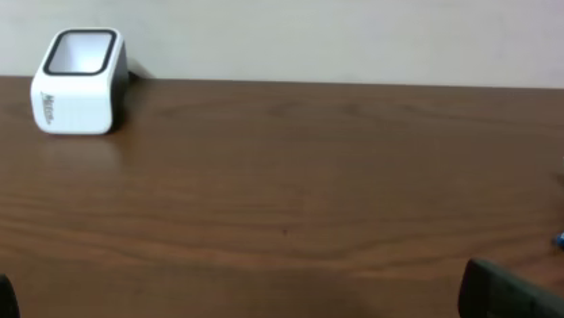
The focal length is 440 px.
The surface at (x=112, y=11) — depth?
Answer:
529 millimetres.
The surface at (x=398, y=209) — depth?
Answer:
397 millimetres.
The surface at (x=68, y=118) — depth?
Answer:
430 millimetres.
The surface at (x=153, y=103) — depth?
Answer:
547 millimetres.
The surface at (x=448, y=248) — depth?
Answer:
360 millimetres.
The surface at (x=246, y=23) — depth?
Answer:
557 millimetres.
